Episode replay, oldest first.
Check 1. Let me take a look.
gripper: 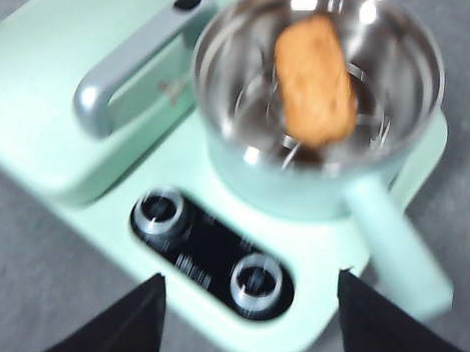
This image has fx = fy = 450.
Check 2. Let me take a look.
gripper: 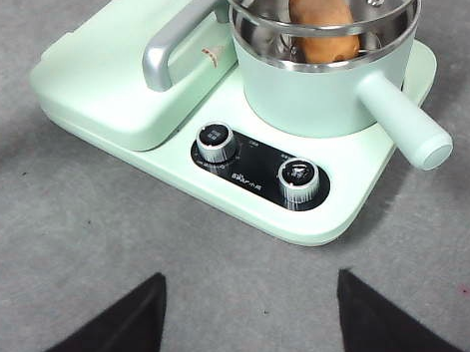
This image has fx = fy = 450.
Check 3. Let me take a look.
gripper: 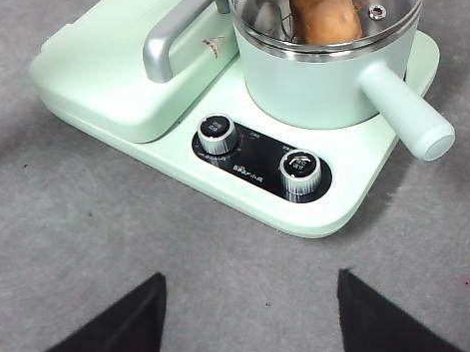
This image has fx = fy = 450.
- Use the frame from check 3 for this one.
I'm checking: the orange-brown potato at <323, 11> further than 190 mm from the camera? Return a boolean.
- True
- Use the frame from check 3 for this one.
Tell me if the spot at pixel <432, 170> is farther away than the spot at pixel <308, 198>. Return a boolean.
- True
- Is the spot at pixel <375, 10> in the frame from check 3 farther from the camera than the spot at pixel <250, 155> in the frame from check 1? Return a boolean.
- True
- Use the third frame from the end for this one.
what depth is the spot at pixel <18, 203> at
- 399 mm
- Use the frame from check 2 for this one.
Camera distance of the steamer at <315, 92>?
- 351 mm
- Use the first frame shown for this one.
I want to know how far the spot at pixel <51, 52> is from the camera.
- 362 mm
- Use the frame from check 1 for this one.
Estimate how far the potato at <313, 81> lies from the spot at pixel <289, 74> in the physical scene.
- 16 mm
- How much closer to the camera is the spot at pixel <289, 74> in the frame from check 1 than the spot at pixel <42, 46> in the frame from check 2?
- 344 mm
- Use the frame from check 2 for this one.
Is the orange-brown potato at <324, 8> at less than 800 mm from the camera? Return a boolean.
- True
